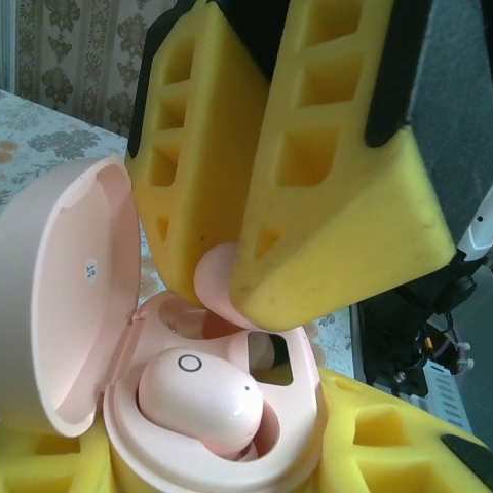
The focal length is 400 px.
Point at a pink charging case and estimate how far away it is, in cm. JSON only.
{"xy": [65, 339], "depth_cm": 6.5}
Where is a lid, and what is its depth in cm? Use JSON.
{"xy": [51, 358], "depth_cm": 5.9}
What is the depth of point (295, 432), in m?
0.06
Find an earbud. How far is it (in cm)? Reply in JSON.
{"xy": [197, 395], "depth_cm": 6.2}
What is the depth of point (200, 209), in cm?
8.3
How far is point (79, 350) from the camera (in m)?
0.07
